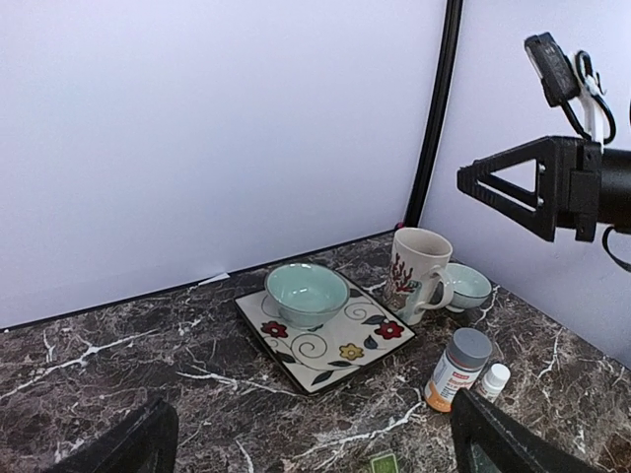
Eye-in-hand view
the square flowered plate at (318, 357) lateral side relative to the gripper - Right
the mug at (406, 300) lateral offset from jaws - Right by 6 in
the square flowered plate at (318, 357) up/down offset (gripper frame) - Down by 9 in
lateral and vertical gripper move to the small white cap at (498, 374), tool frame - Right by 9 in, down by 9 in
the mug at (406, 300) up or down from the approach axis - Down
